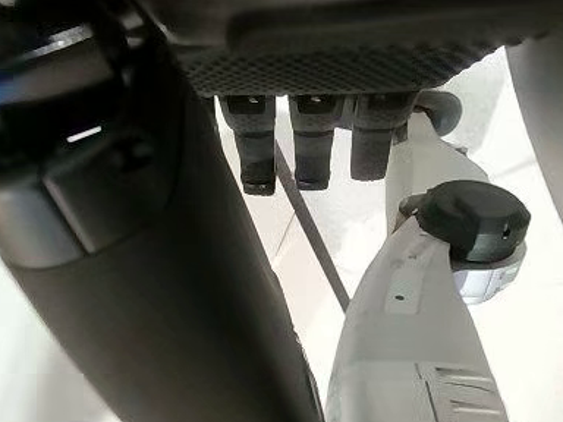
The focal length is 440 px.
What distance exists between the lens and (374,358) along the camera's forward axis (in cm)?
28.2

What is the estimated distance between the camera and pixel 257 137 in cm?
16.5

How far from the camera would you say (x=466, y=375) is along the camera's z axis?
26.7cm

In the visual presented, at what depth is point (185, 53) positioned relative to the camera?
0.071 meters

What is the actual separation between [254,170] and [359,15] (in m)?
0.117

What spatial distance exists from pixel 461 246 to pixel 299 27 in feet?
1.218

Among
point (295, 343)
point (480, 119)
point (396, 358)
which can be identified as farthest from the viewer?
point (480, 119)

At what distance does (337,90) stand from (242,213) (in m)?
0.039

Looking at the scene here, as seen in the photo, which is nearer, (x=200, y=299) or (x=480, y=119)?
(x=200, y=299)

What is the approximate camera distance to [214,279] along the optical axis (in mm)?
63

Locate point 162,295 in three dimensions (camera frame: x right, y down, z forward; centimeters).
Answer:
(-1.7, 1.2, 6.0)

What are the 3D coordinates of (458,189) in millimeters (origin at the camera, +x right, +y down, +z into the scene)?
(173, -20, 451)

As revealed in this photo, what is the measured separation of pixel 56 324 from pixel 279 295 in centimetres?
3.7

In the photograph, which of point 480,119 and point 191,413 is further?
point 480,119

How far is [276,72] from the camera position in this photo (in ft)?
0.277

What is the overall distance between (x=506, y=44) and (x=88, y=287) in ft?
0.240

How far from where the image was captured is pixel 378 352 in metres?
0.286

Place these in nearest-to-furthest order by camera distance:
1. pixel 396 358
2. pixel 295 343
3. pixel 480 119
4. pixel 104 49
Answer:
pixel 104 49
pixel 295 343
pixel 396 358
pixel 480 119

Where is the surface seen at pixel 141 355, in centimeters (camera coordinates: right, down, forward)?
(-2.1, 2.1, 6.3)

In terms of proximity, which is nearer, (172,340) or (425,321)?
(172,340)

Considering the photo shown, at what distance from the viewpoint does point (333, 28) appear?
6.5 cm

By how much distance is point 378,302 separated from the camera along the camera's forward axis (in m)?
0.334

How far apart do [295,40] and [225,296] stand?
0.038 metres
